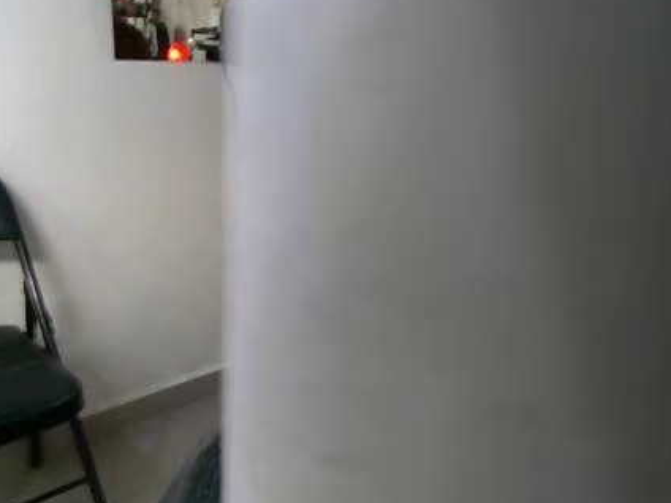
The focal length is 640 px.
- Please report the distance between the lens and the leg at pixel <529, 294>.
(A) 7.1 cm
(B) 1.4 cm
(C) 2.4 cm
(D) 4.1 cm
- D
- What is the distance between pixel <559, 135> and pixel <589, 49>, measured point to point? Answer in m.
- 0.005 m
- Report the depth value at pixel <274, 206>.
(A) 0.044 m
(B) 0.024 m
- A
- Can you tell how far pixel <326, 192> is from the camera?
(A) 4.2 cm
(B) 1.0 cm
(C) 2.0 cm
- A
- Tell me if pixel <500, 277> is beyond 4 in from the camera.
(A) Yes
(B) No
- B
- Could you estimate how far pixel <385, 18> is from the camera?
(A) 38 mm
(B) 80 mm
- A
